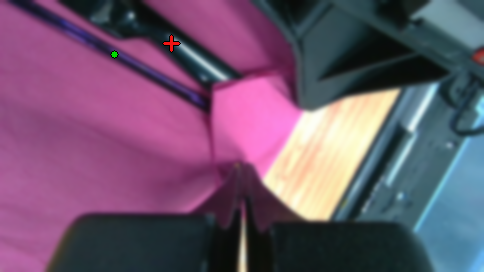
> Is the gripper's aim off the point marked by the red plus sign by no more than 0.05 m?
Nope
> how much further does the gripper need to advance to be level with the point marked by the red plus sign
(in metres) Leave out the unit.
0.024
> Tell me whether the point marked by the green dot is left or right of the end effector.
left
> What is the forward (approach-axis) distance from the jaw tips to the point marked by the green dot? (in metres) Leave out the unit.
0.013
